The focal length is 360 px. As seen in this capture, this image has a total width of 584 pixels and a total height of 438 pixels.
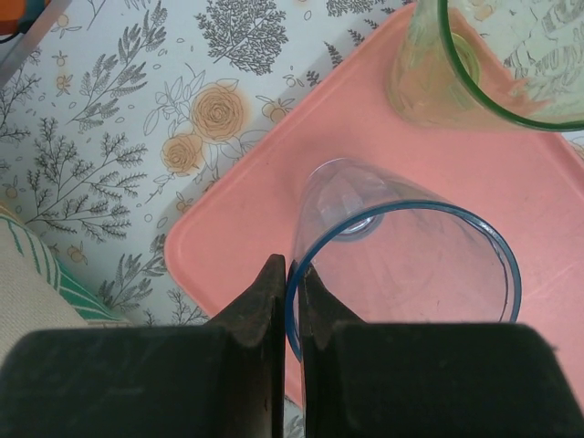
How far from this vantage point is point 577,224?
0.255 meters

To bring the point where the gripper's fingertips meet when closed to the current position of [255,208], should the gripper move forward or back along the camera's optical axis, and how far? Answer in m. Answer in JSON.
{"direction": "forward", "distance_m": 0.114}

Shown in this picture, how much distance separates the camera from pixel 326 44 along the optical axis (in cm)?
24.5

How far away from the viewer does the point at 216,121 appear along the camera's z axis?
258 mm

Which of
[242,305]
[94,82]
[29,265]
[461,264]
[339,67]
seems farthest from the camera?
[94,82]

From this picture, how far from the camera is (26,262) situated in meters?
0.199

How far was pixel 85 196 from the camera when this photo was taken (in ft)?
0.898

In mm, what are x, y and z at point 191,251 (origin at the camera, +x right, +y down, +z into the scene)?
(-74, 24, 272)

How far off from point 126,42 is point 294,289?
0.761 ft

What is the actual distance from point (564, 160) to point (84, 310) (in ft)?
1.093

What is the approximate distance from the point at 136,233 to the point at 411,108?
0.707ft

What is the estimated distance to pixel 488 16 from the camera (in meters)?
0.237

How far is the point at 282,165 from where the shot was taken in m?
0.257

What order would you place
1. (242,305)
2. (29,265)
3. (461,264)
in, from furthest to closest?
(29,265), (461,264), (242,305)

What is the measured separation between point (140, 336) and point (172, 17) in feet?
0.887

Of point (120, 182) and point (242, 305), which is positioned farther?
point (120, 182)

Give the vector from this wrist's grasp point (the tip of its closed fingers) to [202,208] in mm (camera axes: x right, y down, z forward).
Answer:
(-65, -27, 115)

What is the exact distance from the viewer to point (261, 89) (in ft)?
0.829

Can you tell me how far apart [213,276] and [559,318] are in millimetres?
265

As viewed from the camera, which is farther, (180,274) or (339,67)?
(180,274)

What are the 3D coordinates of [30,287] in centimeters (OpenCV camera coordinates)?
(-14.2, 3.7, 19.4)

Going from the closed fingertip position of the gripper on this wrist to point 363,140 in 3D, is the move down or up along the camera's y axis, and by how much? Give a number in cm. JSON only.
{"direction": "up", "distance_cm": 7.4}

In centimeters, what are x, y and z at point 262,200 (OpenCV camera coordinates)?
(-1.9, -1.4, 26.2)

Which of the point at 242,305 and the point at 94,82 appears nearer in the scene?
the point at 242,305

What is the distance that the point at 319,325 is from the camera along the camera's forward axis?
7.7 cm

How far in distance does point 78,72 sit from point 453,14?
265 mm

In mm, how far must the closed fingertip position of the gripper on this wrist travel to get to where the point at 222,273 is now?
137
